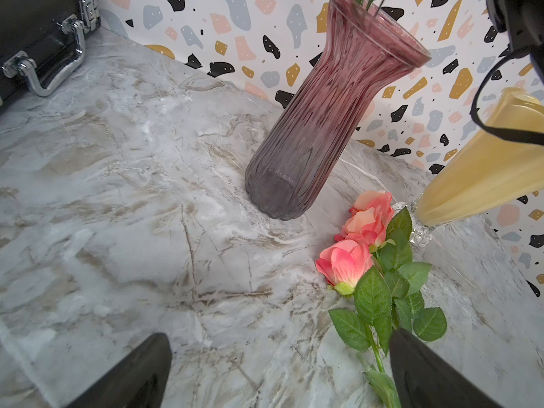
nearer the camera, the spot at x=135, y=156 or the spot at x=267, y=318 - the spot at x=267, y=318
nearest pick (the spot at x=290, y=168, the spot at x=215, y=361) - the spot at x=215, y=361
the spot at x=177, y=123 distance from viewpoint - 338 mm
